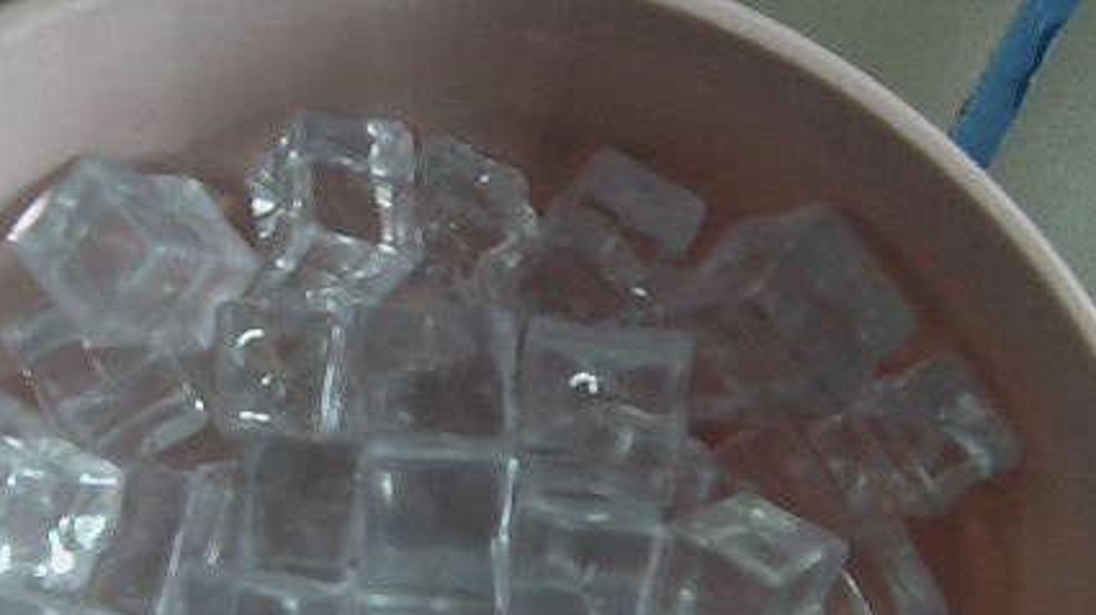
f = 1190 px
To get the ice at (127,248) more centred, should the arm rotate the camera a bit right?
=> No.
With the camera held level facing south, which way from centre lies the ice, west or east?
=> East.
